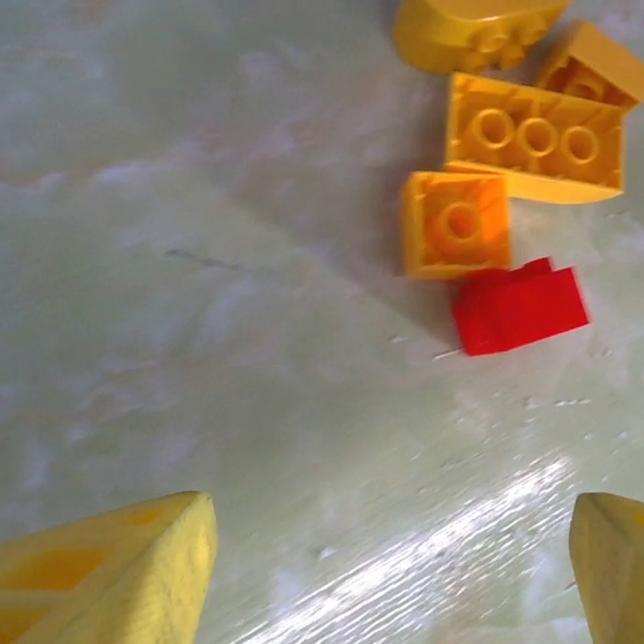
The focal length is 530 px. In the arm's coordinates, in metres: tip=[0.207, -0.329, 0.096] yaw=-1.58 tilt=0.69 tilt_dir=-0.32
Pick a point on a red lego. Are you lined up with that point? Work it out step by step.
Red lego: at (503, 309)
Going straight down, the gripper lands at: (334, 444)
Offset right in the image ~ 0.047 m
Offset up in the image ~ 0.042 m
Image right, in the arm's axes = (cos(yaw), sin(yaw)) = (cos(-1.58), sin(-1.58)) = (-0.009, -1.000)
Image up, in the arm's axes = (-sin(yaw), cos(yaw)) = (1.000, -0.009)
Move = offset right * image right + offset up * image up = 0.047 * (-0.009, -1.000) + 0.042 * (1.000, -0.009) = (0.042, -0.047) m
Goal = tip + move = (0.207, -0.329) + (0.042, -0.047) = (0.249, -0.376) m
Length of the move = sqrt(0.042**2 + (-0.047)**2) = 0.063 m
Lined up (within 0.02 m)? 0.063 >= 0.02, so no
